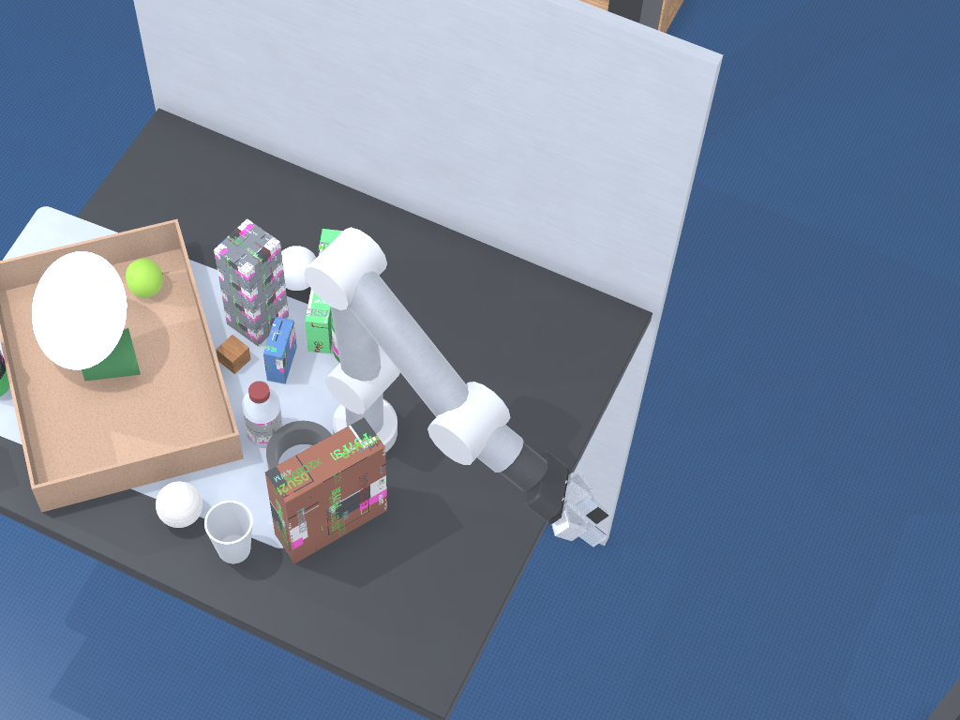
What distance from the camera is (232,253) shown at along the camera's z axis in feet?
8.026

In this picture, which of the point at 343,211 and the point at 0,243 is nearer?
the point at 343,211

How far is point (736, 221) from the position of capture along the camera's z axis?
3.844 metres

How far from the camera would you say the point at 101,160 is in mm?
3869

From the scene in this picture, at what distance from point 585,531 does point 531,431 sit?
377 mm

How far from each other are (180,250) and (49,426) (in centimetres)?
36.2

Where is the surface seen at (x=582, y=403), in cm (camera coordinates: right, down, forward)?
(15.7, 6.7, 257.4)

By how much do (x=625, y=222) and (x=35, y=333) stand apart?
0.901m

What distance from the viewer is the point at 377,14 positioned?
7.834ft

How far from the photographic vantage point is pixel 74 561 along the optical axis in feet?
11.010

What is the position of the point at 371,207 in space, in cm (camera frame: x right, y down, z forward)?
(-17.7, -24.8, 275.0)

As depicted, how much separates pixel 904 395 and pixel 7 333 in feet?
6.350

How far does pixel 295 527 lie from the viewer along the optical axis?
2.326m

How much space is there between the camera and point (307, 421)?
2486 millimetres

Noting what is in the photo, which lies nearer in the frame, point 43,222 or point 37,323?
point 37,323

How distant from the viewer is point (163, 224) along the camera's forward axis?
2.626 m

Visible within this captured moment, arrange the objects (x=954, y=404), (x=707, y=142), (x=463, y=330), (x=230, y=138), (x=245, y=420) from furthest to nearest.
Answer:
1. (x=707, y=142)
2. (x=954, y=404)
3. (x=230, y=138)
4. (x=463, y=330)
5. (x=245, y=420)
